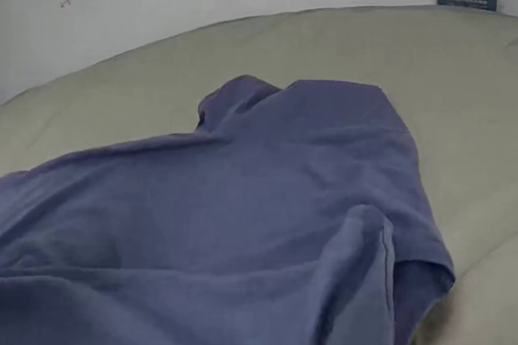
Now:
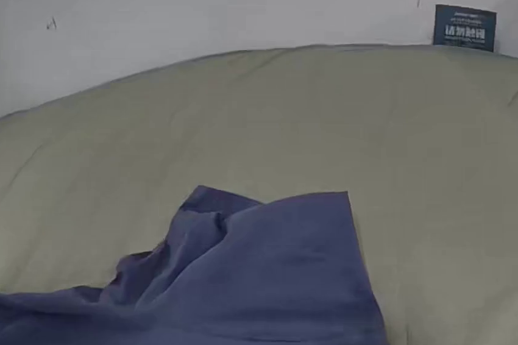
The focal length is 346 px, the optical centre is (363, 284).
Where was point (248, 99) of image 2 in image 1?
[259, 52]
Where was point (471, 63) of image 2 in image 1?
[473, 18]
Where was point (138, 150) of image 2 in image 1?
[158, 98]
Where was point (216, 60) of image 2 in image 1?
[228, 25]
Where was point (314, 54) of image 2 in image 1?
[321, 15]
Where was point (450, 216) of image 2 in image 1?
[437, 127]
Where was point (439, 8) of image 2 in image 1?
out of view
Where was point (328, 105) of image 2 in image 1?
[333, 52]
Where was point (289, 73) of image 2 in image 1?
[297, 31]
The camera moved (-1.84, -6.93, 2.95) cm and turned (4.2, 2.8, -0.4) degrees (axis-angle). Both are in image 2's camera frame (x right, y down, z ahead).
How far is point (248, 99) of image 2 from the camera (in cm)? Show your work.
In image 1: (259, 52)
Lens distortion: too large to triangulate
Depth ≈ 48.1 cm
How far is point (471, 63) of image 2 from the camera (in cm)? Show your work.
In image 1: (473, 18)
Lens distortion: too large to triangulate
Depth ≈ 63.3 cm
